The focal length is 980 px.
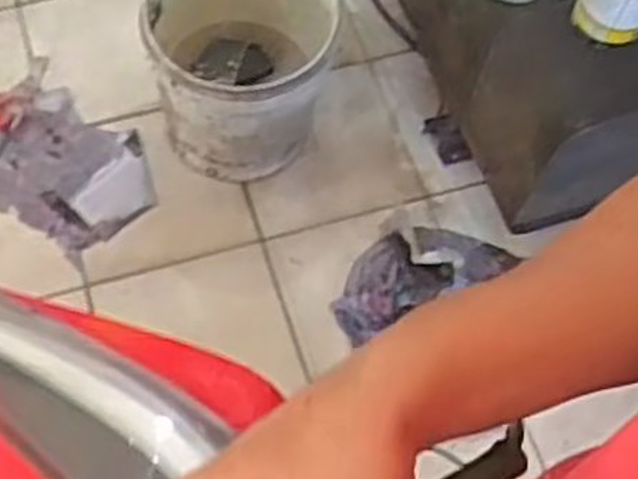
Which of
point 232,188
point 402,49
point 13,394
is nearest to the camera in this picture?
point 13,394

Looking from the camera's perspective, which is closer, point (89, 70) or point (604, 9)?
point (604, 9)

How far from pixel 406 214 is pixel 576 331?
1.245 metres

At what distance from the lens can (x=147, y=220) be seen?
159.8 centimetres

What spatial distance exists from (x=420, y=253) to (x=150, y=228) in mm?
441

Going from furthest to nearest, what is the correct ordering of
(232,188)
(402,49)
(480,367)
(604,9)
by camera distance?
(402,49) > (232,188) > (604,9) > (480,367)

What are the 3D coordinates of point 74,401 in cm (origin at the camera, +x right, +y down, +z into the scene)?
(-14.4, 9.5, 57.1)

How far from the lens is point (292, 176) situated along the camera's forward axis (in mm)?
1660

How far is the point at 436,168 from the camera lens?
172.0 centimetres

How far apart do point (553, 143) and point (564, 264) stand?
39.33 inches

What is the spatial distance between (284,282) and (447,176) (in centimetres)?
35.5

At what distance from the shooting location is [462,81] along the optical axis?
5.203 feet

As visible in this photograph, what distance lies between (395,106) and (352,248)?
322 millimetres

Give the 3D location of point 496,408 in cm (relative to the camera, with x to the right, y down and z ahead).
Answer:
(7.2, 6.9, 41.1)

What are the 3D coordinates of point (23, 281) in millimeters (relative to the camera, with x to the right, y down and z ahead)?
(-475, 68, 1543)

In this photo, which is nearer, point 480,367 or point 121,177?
point 480,367

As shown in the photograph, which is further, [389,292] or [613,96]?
[389,292]

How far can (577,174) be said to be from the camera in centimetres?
147.4

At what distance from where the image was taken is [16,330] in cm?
60.1

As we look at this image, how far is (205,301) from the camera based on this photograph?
1.573 m

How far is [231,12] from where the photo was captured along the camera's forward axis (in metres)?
1.623

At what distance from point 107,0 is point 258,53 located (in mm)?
399

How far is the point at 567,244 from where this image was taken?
0.437m
